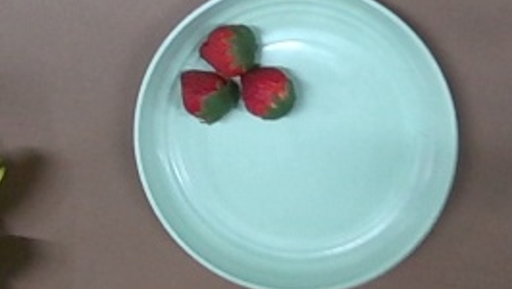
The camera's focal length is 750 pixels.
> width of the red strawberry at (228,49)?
roughly 3.5 cm
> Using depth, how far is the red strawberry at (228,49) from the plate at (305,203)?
roughly 11.5 cm
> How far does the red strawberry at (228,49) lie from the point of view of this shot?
roughly 44.0 cm
